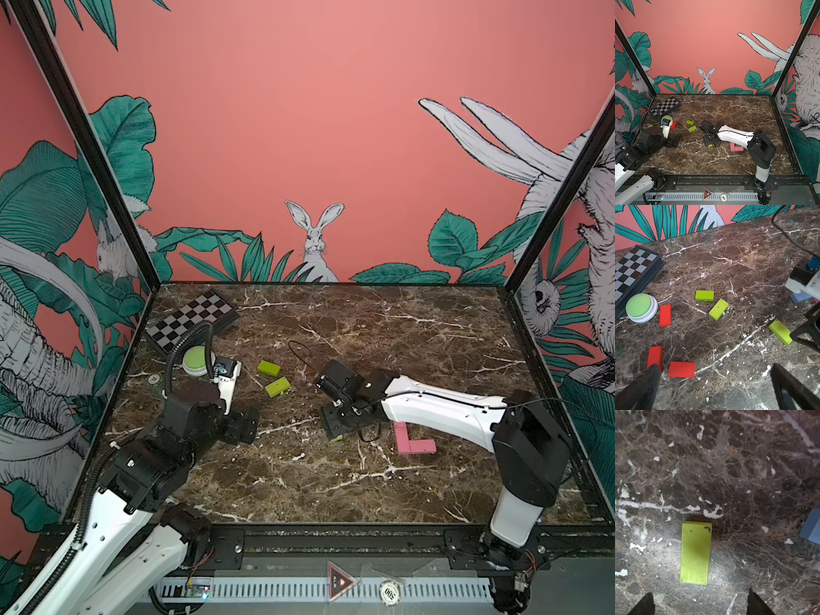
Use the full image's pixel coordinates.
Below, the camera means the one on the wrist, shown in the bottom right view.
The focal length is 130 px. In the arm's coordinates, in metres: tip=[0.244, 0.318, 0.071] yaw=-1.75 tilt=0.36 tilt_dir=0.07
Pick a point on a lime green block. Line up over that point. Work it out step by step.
Lime green block: pixel (695, 552)
Where the gripper would land: (704, 571)
Gap right in the image: about -0.008 m
Gap up in the image: about 0.018 m
Image right, in the arm's axes = (cos(yaw), sin(yaw)) = (cos(-1.75), sin(-1.75)) = (-0.178, -0.984)
Image up, in the arm's axes = (-sin(yaw), cos(yaw)) = (0.984, -0.178)
Move = gap right * image right + gap up * image up = -0.008 * (-0.178, -0.984) + 0.018 * (0.984, -0.178) = (0.019, 0.005) m
Target = tip + move = (0.244, 0.318) + (0.019, 0.005) = (0.263, 0.323) m
Distance to move = sqrt(0.019^2 + 0.005^2) = 0.01965 m
Lined up already (within 0.02 m)? 0.01965 < 0.02, so yes
